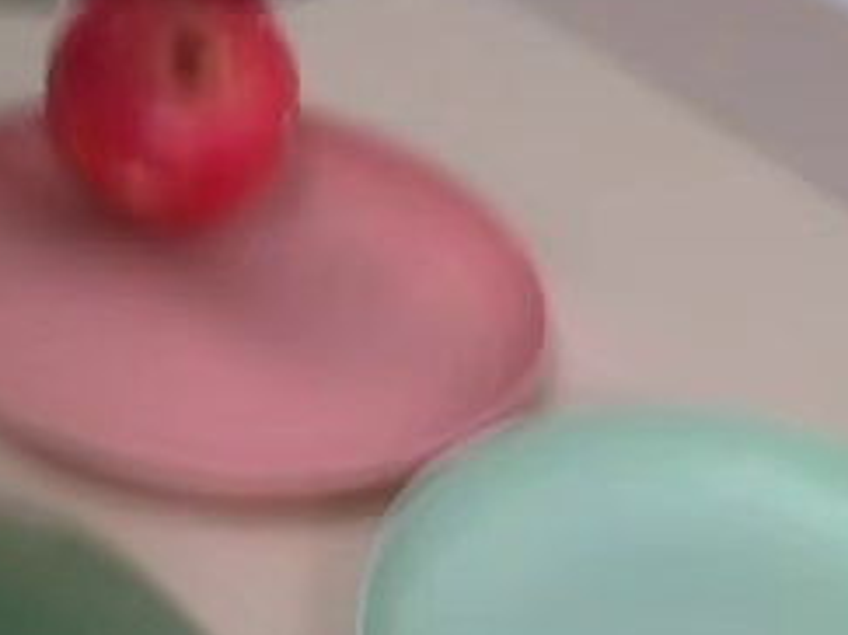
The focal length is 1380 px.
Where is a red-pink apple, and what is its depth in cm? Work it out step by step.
Pixel: (176, 95)
Edges: (47, 94), (298, 107)
Size in pixels = √((298 − 47)² + (107 − 94)²) = 251 px
Actual size ≈ 7.3 cm
Depth = focal length × actual size ÷ size in pixels = 1380 × 7.3 ÷ 251 = 40.1 cm
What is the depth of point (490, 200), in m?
0.496
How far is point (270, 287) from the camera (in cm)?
42.4
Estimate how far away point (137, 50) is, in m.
0.375
